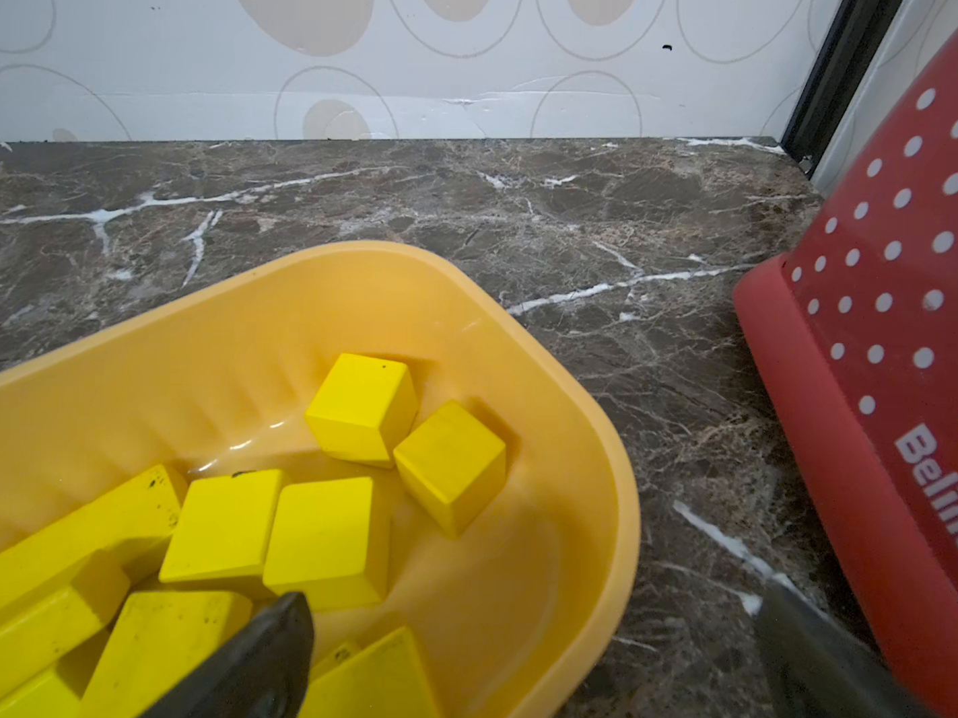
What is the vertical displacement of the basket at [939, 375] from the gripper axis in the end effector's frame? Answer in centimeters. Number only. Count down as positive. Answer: -2.1
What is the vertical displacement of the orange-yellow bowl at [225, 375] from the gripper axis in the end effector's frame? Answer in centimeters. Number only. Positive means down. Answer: -0.3
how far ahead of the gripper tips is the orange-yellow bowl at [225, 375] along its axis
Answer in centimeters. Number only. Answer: 9.1
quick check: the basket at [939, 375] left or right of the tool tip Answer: right
